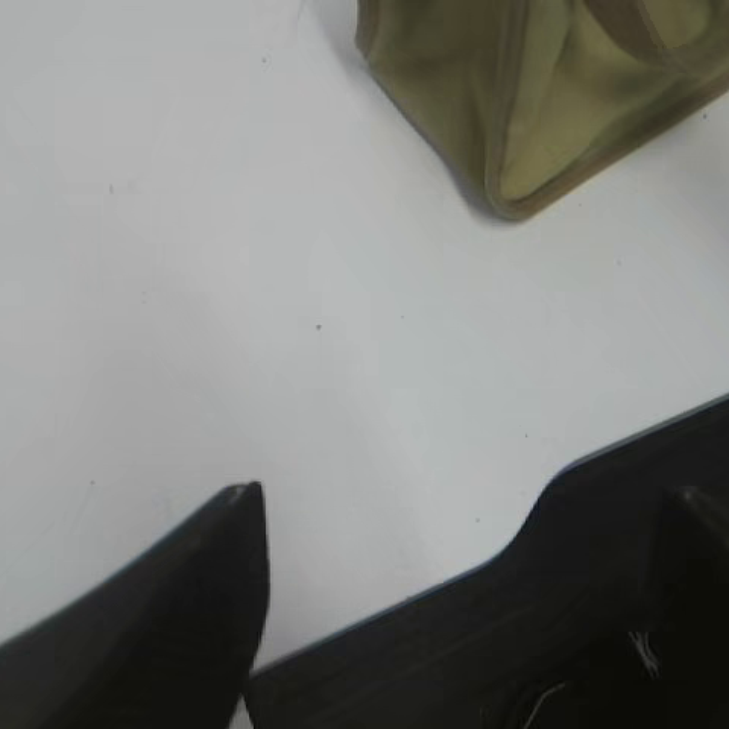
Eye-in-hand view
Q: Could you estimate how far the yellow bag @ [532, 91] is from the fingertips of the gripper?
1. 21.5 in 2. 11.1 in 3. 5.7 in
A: 2
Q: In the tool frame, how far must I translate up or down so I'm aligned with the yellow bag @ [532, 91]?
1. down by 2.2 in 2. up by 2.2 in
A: 2
